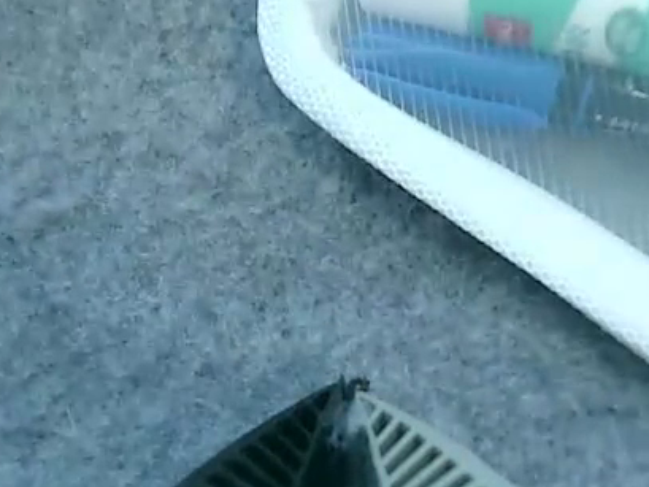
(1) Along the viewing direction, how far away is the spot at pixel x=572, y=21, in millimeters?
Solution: About 130 mm.
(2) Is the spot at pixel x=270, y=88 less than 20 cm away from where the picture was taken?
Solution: Yep.
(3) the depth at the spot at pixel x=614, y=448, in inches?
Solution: It's 4.7 in away.
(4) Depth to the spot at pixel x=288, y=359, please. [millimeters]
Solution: Its depth is about 137 mm.
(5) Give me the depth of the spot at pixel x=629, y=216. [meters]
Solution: I'd say 0.124 m.
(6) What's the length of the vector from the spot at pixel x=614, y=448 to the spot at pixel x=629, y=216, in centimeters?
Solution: Roughly 4.0 cm in a straight line.
